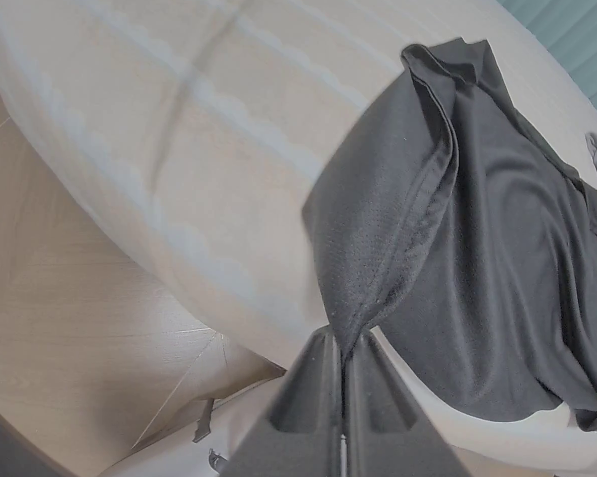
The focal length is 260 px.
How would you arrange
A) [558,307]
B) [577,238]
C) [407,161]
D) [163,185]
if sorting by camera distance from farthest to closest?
[577,238]
[558,307]
[407,161]
[163,185]

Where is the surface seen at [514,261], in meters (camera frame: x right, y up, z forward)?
(0.175, -0.026, 0.171)

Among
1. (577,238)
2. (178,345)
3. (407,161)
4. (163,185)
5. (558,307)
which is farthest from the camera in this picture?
(178,345)

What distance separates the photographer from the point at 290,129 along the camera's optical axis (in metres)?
0.15

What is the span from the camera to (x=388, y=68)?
198mm

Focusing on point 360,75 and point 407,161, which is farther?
point 360,75

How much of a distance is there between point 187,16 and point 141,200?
155 mm

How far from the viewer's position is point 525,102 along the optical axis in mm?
279

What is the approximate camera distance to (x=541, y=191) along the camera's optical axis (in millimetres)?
211

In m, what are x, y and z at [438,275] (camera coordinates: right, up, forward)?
(0.081, -0.024, 0.140)

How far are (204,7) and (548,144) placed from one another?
17.86 inches

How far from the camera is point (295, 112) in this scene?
0.16 m

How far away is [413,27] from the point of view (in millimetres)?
241

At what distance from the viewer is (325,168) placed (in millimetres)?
152

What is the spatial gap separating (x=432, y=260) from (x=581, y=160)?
49.6 cm

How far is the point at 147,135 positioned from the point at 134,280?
450 millimetres

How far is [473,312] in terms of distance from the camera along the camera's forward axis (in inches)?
5.46

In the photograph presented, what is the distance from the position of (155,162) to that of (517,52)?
0.74 metres

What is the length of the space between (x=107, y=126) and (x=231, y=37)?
11.1 cm

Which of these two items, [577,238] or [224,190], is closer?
[224,190]

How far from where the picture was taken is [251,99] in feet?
0.50

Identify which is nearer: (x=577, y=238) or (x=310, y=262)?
(x=310, y=262)

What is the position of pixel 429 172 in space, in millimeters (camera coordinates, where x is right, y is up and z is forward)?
(89, 43, 158)
